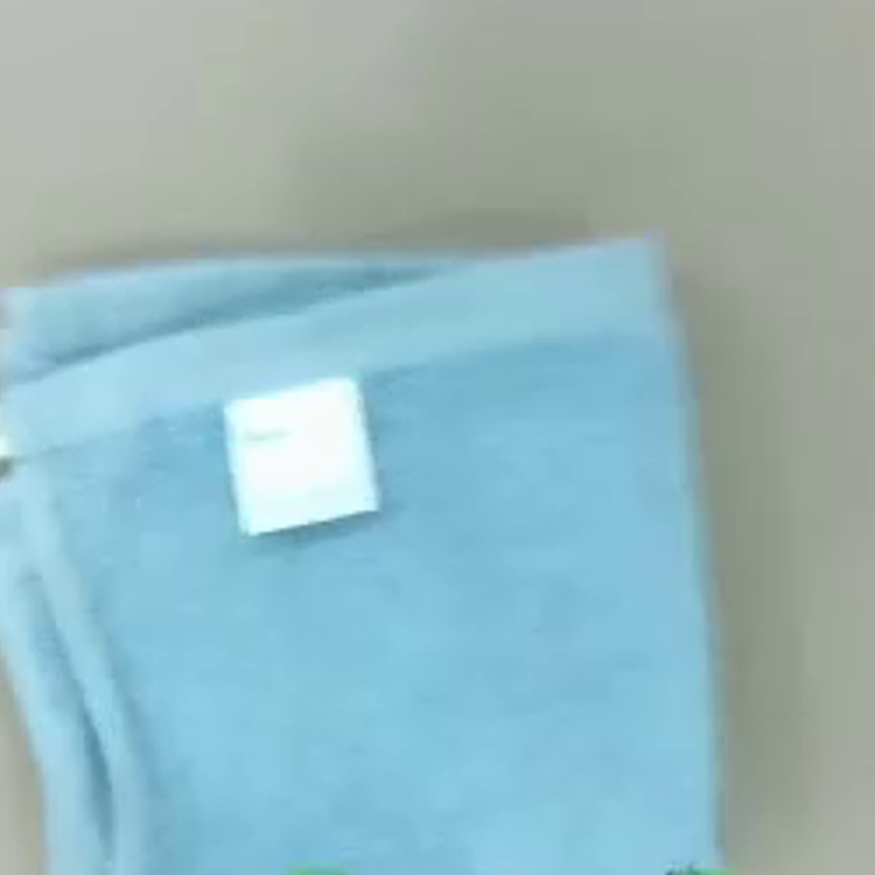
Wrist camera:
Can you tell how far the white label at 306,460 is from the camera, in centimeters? 29.4
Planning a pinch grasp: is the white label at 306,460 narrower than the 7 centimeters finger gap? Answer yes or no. yes
